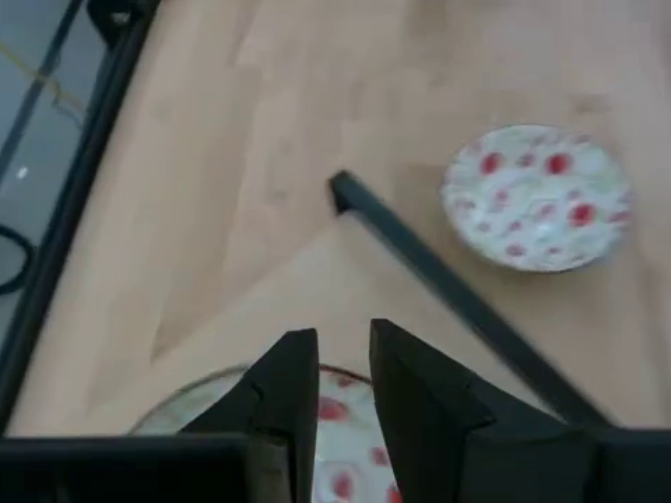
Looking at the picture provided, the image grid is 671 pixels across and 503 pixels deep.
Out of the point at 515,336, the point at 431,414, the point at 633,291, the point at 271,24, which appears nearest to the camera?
the point at 431,414

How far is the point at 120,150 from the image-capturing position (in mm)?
461

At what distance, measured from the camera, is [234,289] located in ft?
1.261

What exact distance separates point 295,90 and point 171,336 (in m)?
0.275

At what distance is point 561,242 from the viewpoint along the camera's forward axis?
35.0cm

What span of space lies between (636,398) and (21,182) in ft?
6.045

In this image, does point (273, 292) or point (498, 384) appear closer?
point (498, 384)

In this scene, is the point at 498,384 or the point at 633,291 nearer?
the point at 498,384

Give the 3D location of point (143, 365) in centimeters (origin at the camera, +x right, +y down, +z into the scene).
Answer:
(-16.1, 9.6, 36.5)

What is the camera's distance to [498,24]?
1.554ft

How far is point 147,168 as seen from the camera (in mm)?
447

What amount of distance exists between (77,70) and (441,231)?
1.902 meters

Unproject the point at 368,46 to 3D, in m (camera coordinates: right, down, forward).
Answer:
(0.033, -0.215, 0.481)

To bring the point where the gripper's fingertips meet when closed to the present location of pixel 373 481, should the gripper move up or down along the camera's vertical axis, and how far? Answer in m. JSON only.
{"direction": "down", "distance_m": 0.071}

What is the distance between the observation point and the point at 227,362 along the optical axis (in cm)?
21.0

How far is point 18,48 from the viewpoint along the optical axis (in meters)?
1.836

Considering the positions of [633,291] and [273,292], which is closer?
[273,292]

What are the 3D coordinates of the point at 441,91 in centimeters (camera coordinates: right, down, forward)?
(10.0, -15.4, 44.6)

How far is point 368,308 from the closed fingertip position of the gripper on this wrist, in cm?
10.6

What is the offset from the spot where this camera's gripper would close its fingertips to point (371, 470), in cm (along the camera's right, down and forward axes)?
(1.4, 6.8, 7.3)

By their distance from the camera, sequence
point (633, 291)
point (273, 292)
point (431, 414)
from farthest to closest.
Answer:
point (633, 291), point (273, 292), point (431, 414)

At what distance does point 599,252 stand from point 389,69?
26.9cm

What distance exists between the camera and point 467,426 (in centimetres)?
6.0

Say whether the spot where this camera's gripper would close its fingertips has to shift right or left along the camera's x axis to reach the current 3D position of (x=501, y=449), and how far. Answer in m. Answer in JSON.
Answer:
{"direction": "right", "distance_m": 0.018}

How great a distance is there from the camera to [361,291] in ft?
0.716

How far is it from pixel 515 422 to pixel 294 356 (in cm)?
3.9

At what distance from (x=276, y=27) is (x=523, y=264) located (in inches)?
14.61
